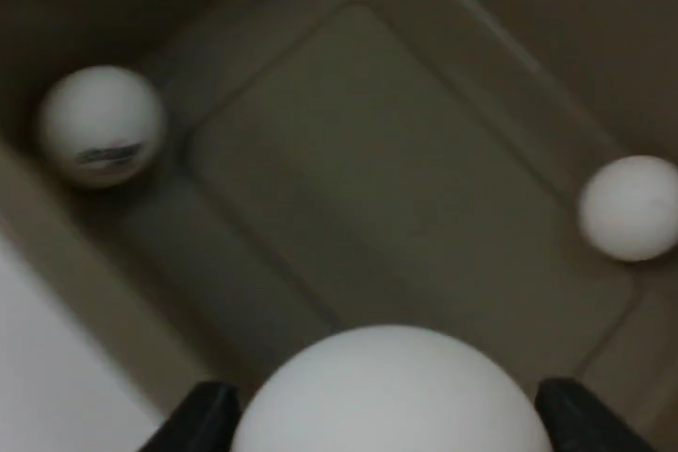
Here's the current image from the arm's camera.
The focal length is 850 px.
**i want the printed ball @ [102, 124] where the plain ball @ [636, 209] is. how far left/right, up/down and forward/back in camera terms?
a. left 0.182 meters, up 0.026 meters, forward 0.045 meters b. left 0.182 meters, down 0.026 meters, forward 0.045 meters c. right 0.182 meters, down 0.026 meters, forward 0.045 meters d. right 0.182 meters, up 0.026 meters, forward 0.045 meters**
c. right 0.182 meters, down 0.026 meters, forward 0.045 meters

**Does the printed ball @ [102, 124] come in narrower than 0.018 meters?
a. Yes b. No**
b. No

